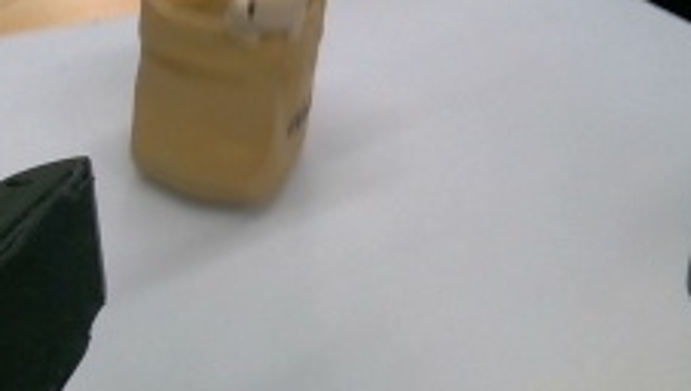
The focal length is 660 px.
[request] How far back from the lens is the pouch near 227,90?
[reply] about 23 cm
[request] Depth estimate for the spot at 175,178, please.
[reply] about 25 cm
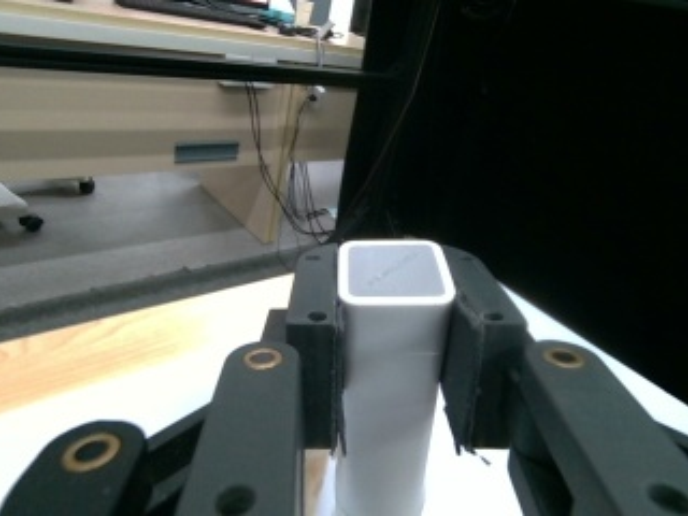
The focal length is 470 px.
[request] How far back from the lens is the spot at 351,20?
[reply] about 175 cm
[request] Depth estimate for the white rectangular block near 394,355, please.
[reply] about 9 cm
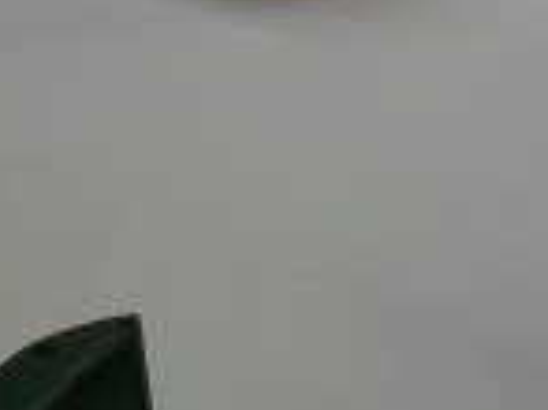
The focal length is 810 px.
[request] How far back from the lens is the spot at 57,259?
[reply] about 22 cm
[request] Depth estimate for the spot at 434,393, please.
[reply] about 17 cm
